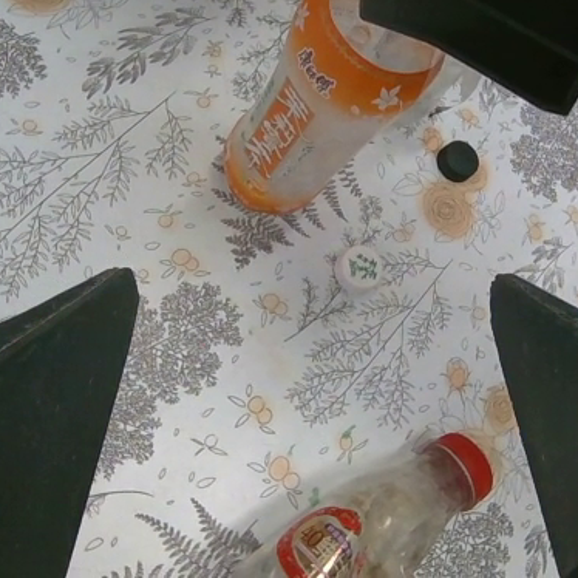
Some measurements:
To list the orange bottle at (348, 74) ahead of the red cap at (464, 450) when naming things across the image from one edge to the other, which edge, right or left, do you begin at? left
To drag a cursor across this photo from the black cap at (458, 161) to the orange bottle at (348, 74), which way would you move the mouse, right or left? left
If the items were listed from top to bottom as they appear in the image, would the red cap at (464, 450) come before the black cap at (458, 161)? no
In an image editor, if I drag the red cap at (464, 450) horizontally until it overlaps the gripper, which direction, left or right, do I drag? left
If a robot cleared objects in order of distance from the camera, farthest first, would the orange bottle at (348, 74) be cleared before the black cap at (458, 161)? no
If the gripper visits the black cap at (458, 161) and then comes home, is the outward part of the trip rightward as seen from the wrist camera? yes
